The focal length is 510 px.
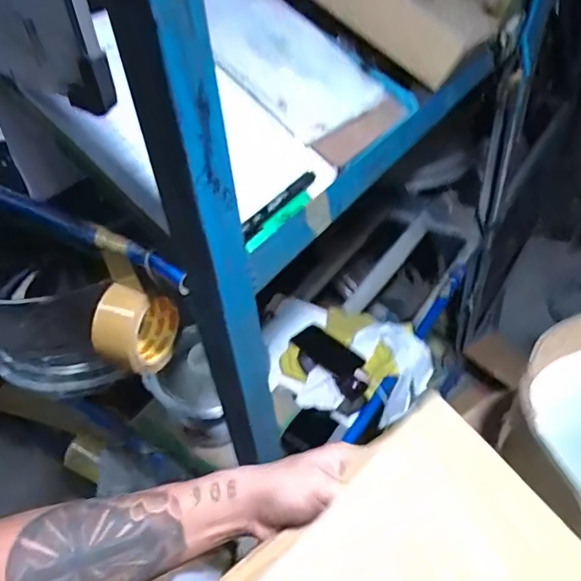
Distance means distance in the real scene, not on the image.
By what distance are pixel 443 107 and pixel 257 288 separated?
470 mm

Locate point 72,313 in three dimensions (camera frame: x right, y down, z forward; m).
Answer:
(-0.432, 0.046, 1.013)

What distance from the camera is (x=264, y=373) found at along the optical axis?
0.566 metres

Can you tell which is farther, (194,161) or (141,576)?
(141,576)

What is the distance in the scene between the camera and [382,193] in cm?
148.8

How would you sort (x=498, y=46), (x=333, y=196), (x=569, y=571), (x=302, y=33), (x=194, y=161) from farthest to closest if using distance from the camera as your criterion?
1. (x=498, y=46)
2. (x=302, y=33)
3. (x=333, y=196)
4. (x=569, y=571)
5. (x=194, y=161)

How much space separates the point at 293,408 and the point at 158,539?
2.156 feet

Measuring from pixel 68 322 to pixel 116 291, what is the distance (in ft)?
1.774

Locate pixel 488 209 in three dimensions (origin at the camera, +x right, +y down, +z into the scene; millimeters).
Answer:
(555, -229, 1438)

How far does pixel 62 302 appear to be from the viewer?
992 mm

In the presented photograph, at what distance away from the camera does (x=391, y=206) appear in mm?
1539

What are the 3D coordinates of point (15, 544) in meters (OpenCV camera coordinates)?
(-0.199, 0.184, 0.372)

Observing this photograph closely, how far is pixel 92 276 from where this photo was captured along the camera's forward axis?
3.145 ft

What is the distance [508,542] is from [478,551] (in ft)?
0.095

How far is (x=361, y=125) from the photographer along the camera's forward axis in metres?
0.747

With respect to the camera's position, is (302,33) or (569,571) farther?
(302,33)

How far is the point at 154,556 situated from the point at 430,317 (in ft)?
3.207

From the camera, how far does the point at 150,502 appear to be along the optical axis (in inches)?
16.23

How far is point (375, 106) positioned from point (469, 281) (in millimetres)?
1006

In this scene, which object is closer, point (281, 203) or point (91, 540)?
point (91, 540)

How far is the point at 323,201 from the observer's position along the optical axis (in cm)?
57.1

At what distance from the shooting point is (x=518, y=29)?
1.074 meters

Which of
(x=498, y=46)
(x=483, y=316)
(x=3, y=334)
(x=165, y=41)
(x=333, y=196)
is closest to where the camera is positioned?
(x=165, y=41)
